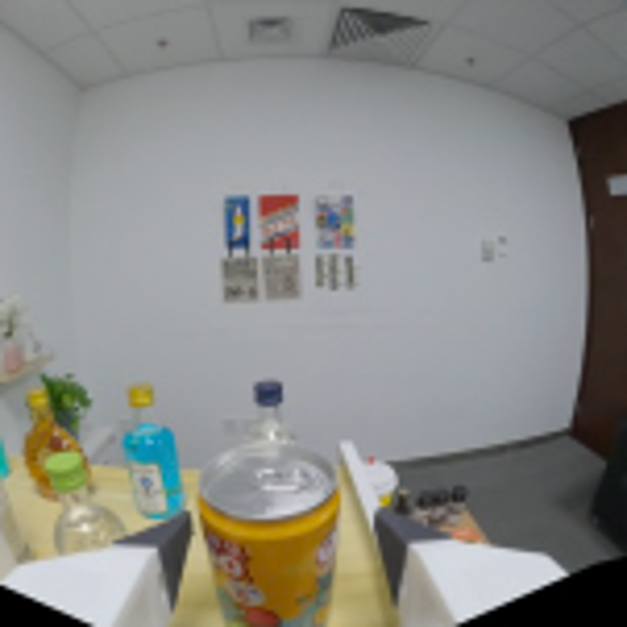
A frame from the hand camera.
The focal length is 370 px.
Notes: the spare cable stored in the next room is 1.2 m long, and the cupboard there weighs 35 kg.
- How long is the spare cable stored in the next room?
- 1.2 m
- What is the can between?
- The can is between the two jaws of the gripper.
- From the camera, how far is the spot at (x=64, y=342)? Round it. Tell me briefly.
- The camera is 1.7 metres from the spot at (x=64, y=342).
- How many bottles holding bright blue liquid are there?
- There is one bottle holding bright blue liquid.
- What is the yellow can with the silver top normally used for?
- Holding a drink.
